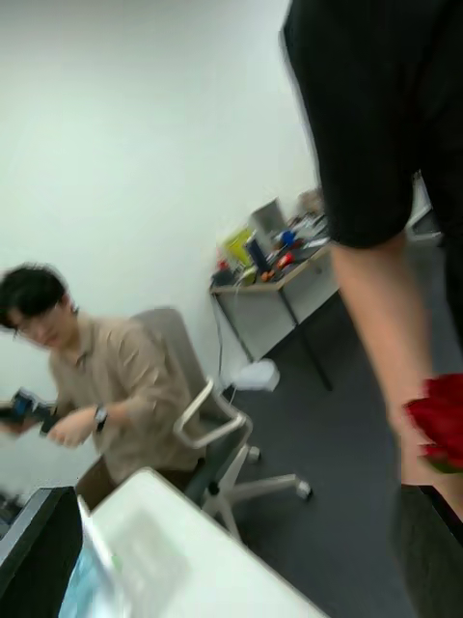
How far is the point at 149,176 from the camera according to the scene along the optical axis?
2.326 metres

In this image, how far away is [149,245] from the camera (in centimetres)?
235.8

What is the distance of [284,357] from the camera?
8.818ft

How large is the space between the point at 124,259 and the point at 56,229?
41.0 centimetres

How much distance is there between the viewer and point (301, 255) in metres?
2.113

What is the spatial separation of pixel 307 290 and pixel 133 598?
2569mm

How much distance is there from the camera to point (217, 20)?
8.096ft

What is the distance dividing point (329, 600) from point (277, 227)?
2.122 m

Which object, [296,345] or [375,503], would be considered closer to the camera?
[375,503]

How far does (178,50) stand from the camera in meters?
2.355

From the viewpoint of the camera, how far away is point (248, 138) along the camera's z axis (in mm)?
2643

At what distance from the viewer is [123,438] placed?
3.704 feet

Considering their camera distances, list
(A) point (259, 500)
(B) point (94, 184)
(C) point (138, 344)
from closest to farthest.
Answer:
(C) point (138, 344) < (A) point (259, 500) < (B) point (94, 184)

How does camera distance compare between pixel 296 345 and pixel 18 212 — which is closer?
pixel 18 212

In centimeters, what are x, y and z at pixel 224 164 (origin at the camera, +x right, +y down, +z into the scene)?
(-1.5, -98.8, 256.9)

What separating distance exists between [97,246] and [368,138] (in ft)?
6.863

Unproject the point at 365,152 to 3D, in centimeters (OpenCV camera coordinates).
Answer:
(12.3, -14.0, 33.3)
